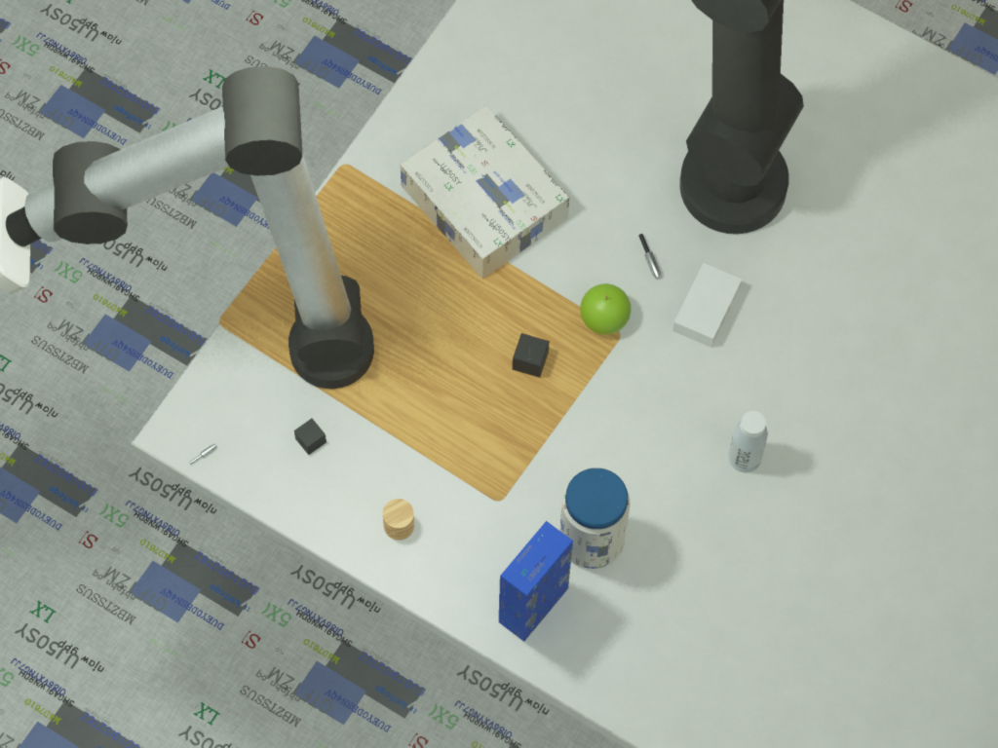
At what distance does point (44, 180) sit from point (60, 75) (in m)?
0.201

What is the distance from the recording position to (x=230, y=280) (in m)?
4.638

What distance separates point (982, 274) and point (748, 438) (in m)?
0.433

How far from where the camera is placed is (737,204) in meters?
3.649

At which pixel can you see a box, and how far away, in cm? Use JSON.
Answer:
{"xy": [484, 191], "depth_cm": 362.1}

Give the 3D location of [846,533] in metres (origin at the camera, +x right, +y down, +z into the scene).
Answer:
(0.433, 0.198, 3.508)

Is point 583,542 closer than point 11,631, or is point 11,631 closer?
point 583,542

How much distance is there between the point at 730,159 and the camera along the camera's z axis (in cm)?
350.7

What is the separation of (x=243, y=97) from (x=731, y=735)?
3.293 ft

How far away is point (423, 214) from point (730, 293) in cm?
41.5

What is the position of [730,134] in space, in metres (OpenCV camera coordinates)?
(0.285, -0.295, 3.471)

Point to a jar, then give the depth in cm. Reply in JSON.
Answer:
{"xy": [595, 516], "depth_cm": 335.3}

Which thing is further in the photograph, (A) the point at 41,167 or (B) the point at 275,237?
(A) the point at 41,167

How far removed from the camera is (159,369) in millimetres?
4574

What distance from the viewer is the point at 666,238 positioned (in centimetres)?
366.7

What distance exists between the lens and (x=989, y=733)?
3.408m

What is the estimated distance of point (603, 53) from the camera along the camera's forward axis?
3.775m

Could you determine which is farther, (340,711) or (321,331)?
(340,711)

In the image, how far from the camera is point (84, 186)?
3151 millimetres
